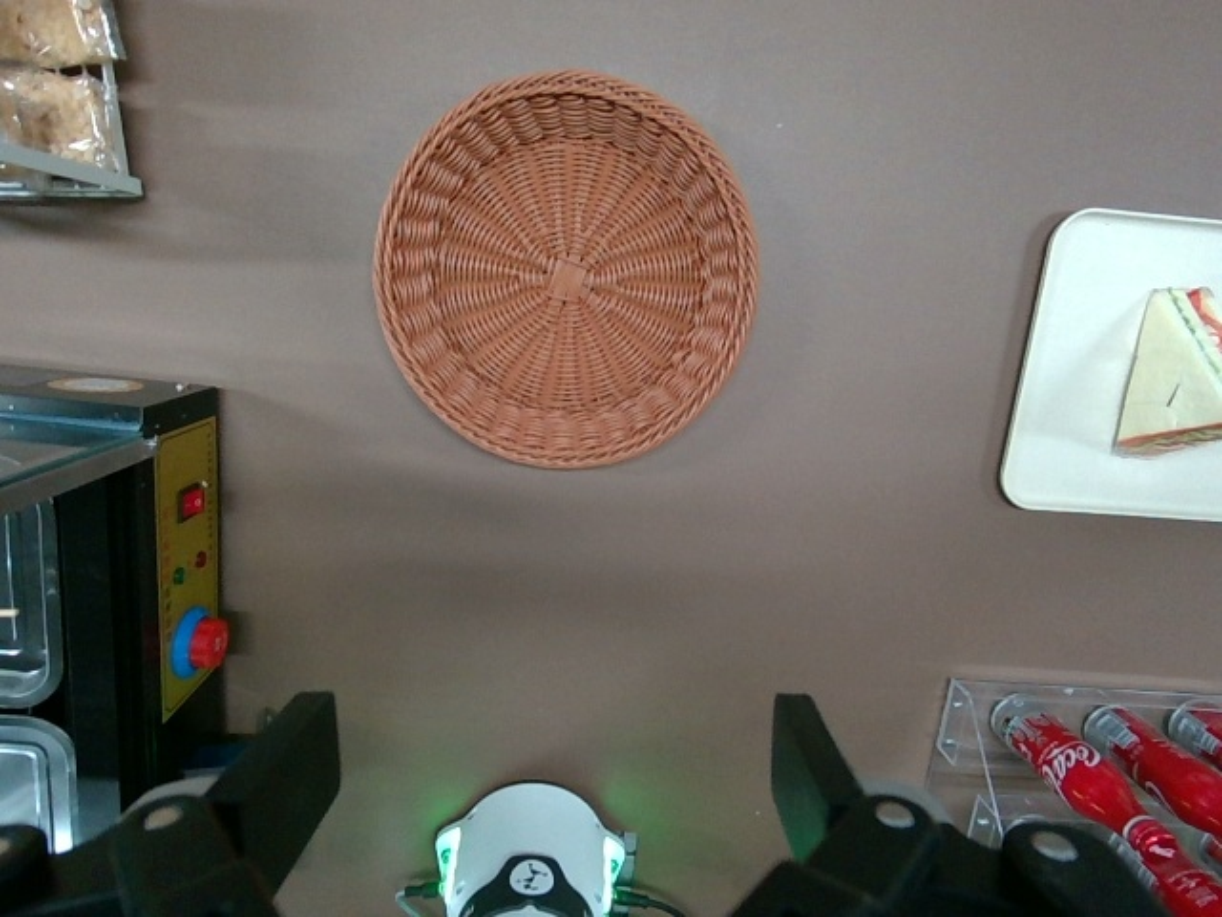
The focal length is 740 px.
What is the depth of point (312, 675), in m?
0.689
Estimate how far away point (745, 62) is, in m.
0.586
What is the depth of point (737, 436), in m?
0.657
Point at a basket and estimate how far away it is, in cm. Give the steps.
Position in the image: (566, 253)
Edges: (566, 71), (566, 467)
Size in the image = 467 - 71 = 396 px
Physical size: about 29.4 cm
Distance from the camera = focal length * physical size / size in the image = 740 * 29.4 / 396 = 54.9 cm
